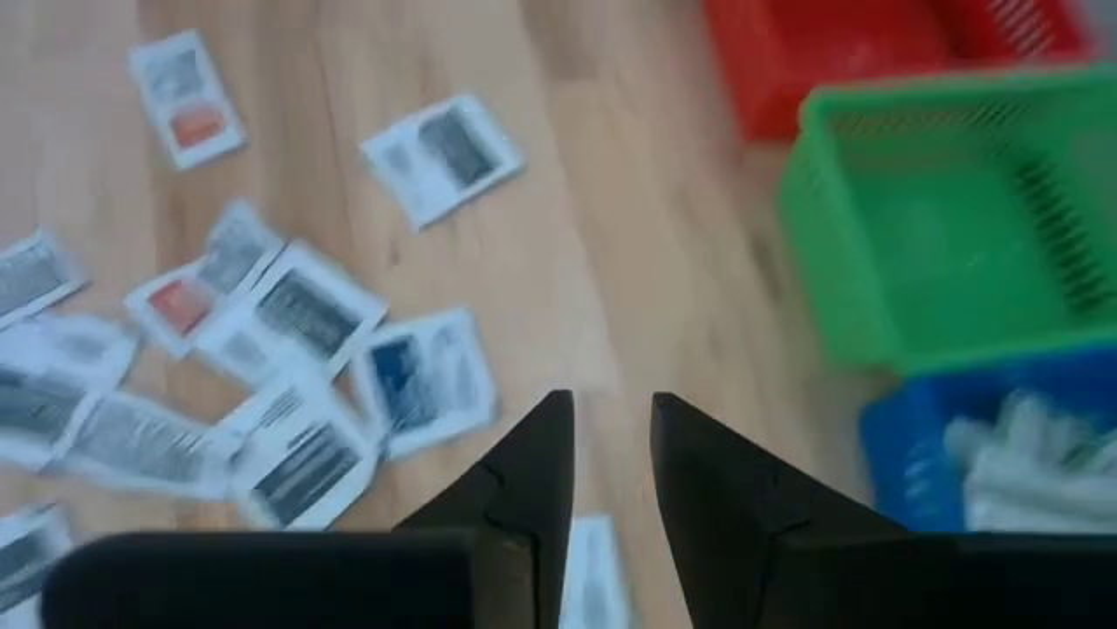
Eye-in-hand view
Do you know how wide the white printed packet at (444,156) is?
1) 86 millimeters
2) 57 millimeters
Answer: 2
